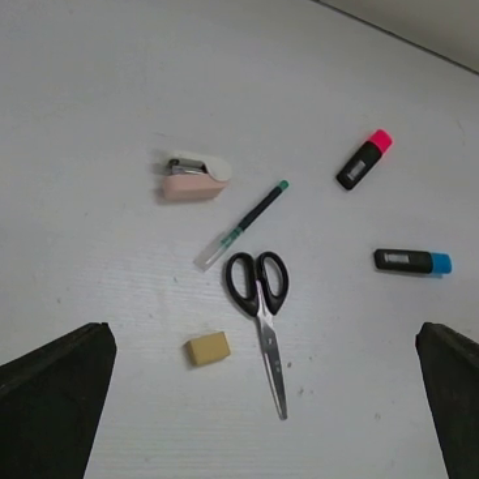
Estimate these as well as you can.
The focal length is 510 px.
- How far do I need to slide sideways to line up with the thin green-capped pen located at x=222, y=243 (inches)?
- 2.1 inches left, approximately.
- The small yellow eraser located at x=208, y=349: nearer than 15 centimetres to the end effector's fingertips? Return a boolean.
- false
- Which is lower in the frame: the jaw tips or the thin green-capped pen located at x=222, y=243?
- The jaw tips are lower in the frame.
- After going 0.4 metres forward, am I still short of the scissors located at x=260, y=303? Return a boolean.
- false
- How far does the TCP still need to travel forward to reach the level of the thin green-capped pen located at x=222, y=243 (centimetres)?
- 24.5 centimetres forward.
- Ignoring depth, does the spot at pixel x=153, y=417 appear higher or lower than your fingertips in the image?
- In the image, the spot at pixel x=153, y=417 appears lower than the fingertips.
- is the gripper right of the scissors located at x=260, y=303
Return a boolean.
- true
